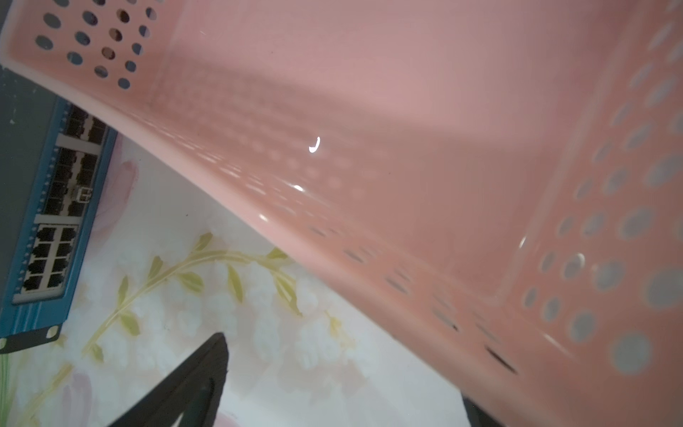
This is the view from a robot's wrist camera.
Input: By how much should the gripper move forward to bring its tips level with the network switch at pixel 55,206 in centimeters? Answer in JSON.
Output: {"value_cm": 13.0}
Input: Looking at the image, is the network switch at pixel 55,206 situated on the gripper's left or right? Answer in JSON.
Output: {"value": "left"}
